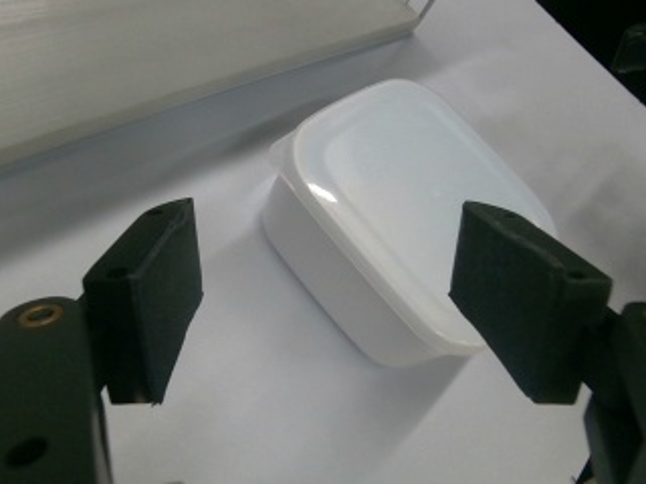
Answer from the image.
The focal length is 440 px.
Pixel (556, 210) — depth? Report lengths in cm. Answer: about 34.6cm
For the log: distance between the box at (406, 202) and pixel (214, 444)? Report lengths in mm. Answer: about 131mm
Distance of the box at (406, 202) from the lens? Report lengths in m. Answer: about 0.193m
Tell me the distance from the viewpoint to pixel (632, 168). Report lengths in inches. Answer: about 16.6in
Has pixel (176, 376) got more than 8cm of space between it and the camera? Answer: yes
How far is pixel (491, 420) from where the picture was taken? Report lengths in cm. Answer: about 23.9cm
